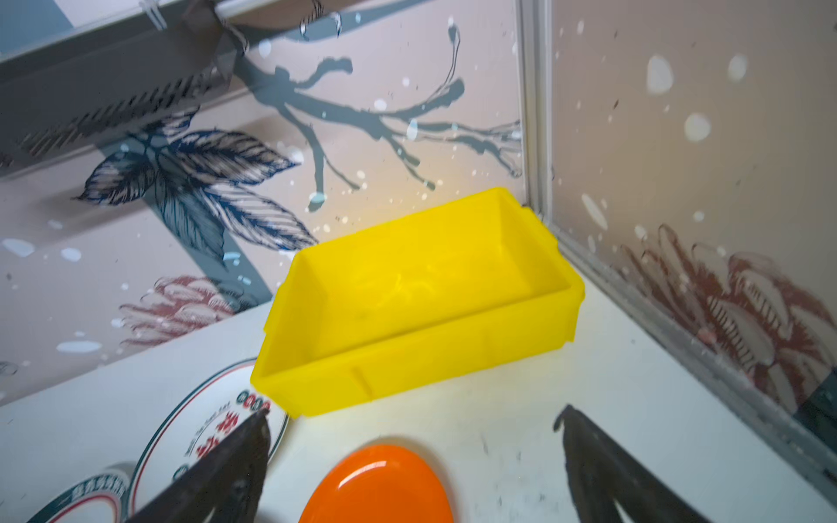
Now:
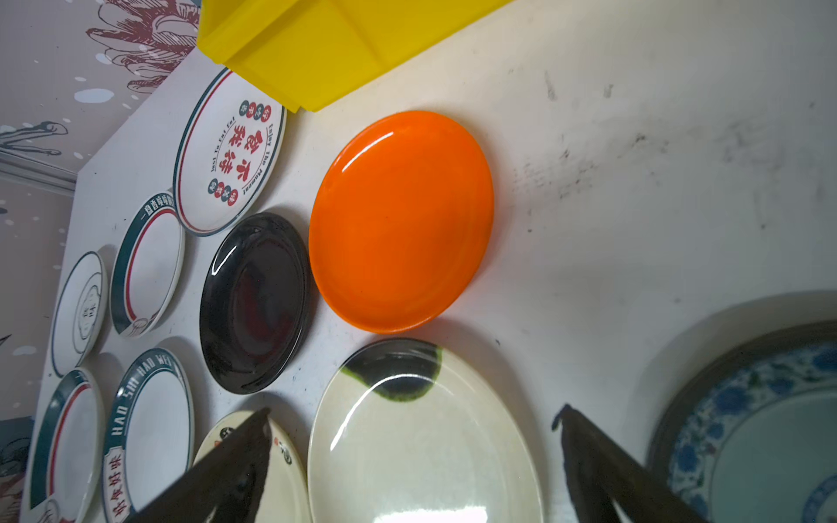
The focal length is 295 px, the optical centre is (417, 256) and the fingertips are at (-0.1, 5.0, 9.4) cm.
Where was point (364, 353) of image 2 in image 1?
out of view
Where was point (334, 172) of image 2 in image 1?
[329, 486]
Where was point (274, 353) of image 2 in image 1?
out of view
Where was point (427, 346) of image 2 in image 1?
out of view
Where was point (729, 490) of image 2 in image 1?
out of view
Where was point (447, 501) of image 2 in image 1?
out of view
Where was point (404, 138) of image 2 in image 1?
[387, 465]
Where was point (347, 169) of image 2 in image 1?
[342, 486]
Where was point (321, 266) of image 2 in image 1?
out of view
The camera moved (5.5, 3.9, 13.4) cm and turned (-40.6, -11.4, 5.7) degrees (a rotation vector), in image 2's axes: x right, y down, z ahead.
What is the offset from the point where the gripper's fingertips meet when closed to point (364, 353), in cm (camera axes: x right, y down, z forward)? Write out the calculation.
Same point in image 1: out of view, so can't triangulate
Estimated depth ≈ 20.5 cm
Right of the camera ≈ -3.7 cm
Down from the camera ≈ 6.3 cm
From the fingertips = (right, down, depth) − fingertips = (-3.7, 6.3, 20.5) − (-0.1, 5.0, 9.4) = (-3.6, 1.3, 11.1) cm
Between the fingers? no
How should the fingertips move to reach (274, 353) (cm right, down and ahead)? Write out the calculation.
Same point in image 1: out of view, so can't triangulate
Estimated depth ≈ 25.2 cm
Right of the camera ≈ -12.2 cm
Down from the camera ≈ 7.8 cm
From the fingertips = (right, down, depth) − fingertips = (-12.2, 7.8, 25.2) − (-0.1, 5.0, 9.4) = (-12.1, 2.8, 15.8) cm
Between the fingers? no
